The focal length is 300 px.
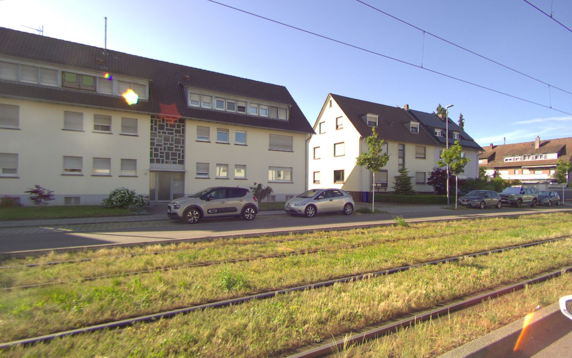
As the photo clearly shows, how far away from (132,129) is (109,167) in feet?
9.35

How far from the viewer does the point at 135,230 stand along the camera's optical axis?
949 centimetres

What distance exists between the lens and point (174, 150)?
2157 centimetres

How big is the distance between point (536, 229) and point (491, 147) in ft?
251

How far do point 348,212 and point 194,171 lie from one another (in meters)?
11.9

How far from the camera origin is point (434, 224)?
10.9 meters

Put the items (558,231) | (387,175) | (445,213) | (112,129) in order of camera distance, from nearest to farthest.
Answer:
(558,231) → (445,213) → (112,129) → (387,175)

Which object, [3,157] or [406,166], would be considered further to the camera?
[406,166]

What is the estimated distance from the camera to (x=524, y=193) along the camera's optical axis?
2676cm

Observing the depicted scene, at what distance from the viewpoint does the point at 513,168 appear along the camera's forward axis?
65404mm

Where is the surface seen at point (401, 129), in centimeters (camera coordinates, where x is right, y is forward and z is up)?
(1333, 3425, 552)

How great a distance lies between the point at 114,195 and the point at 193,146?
7.18 meters

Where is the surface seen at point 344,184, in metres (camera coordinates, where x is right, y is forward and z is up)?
(6.29, 31.48, -0.55)

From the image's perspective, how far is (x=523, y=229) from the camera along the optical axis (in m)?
10.1

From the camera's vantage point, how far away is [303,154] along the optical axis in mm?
26820

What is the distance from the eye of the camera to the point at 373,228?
9.74 meters

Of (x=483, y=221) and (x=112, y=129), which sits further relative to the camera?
(x=112, y=129)

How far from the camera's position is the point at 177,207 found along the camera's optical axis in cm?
1195

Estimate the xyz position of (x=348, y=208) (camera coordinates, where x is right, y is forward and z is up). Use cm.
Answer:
(350, 1662, -159)

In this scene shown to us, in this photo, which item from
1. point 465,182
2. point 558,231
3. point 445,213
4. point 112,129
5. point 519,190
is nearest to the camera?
point 558,231

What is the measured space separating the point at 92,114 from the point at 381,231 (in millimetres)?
18810

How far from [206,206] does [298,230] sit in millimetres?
4861

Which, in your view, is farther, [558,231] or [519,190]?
[519,190]
